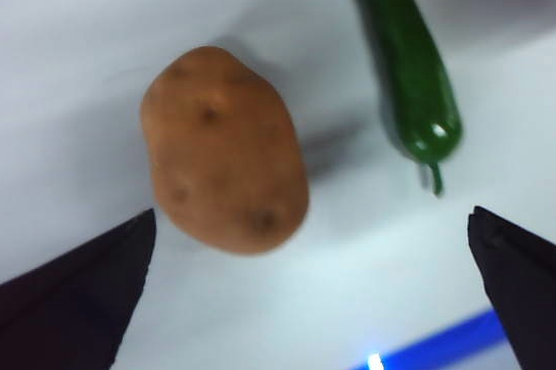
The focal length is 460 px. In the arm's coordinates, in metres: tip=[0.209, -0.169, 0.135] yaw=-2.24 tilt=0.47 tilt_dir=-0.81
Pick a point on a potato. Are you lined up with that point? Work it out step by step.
Potato: pixel (225, 151)
Where the gripper would land: (305, 213)
Offset right in the image ≈ -0.030 m
Offset up in the image ≈ 0.023 m
Image right, in the arm's axes = (cos(yaw), sin(yaw)) = (cos(-2.24), sin(-2.24)) = (-0.620, -0.784)
Image up, in the arm's axes = (-sin(yaw), cos(yaw)) = (0.784, -0.620)
Move = offset right × image right + offset up × image up = -0.030 × (-0.620, -0.784) + 0.023 × (0.784, -0.620) = (0.037, 0.009) m
Target = tip + move = (0.209, -0.169) + (0.037, 0.009) = (0.246, -0.160) m
Length of the move = √(0.037² + 0.009²) = 0.038 m
Lined up (within 0.02 m)? 0.038 ≥ 0.02, so no
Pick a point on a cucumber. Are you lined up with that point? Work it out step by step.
Cucumber: pixel (398, 48)
Where the gripper would land: (305, 213)
Offset right in the image ≈ 0.046 m
Offset up in the image ≈ 0.076 m
Image right, in the arm's axes = (cos(yaw), sin(yaw)) = (cos(-2.24), sin(-2.24)) = (-0.620, -0.784)
Image up, in the arm's axes = (-sin(yaw), cos(yaw)) = (0.784, -0.620)
Move = offset right × image right + offset up × image up = 0.046 × (-0.620, -0.784) + 0.076 × (0.784, -0.620) = (0.031, -0.083) m
Target = tip + move = (0.209, -0.169) + (0.031, -0.083) = (0.240, -0.252) m
Length of the move = √(0.031² + (-0.083)²) = 0.089 m
Lined up (within 0.02 m)? 0.089 ≥ 0.02, so no
